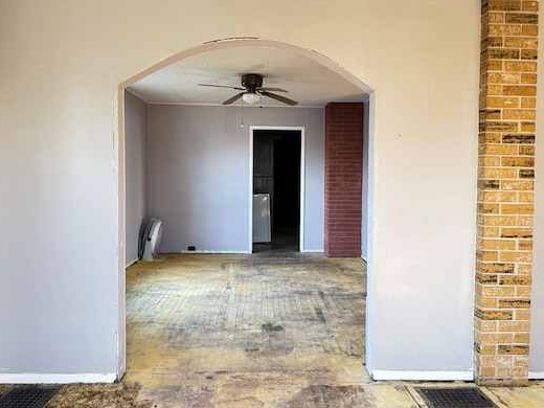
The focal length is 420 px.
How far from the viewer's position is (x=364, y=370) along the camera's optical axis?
3009 mm

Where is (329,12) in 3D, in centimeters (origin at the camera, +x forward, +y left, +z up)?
(272, -37, 126)

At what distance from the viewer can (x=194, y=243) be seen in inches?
307

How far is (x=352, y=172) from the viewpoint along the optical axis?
7350 millimetres

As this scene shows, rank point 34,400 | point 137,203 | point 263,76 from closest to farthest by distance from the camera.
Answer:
point 34,400 < point 263,76 < point 137,203

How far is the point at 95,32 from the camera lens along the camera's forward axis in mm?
2704

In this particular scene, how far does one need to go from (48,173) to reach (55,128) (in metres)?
0.29

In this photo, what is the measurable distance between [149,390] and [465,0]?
10.7 feet

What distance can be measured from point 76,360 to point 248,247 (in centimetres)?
505

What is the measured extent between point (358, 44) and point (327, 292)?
10.5 ft

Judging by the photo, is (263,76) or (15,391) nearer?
(15,391)

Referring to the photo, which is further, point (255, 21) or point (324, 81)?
point (324, 81)

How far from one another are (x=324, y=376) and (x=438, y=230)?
1.27 metres

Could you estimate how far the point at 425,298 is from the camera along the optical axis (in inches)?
113

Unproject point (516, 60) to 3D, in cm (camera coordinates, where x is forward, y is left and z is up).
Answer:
(268, -159, 94)

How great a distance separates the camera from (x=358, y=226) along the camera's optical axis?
741 centimetres

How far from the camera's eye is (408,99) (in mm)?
2782

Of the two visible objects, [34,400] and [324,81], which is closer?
[34,400]

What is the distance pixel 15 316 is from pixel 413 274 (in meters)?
2.64

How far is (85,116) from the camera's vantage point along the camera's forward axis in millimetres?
2752

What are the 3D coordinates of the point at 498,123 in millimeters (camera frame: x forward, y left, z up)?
(2698, -1480, 523)

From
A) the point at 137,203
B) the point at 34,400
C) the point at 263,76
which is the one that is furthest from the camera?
the point at 137,203

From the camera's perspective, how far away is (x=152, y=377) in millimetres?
2936
